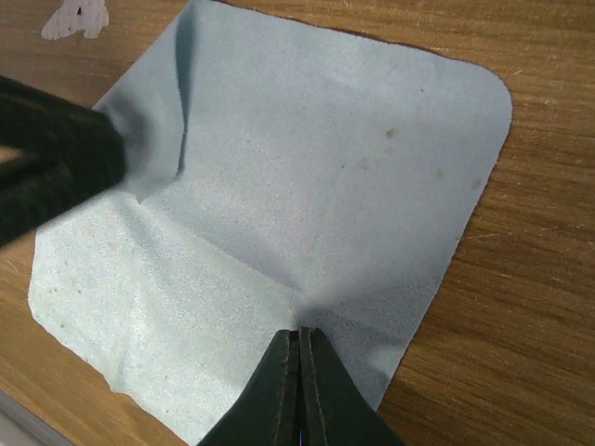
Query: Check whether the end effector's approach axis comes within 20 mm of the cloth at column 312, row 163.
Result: No.
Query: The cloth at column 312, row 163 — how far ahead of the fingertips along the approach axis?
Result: 1.5 cm or so.
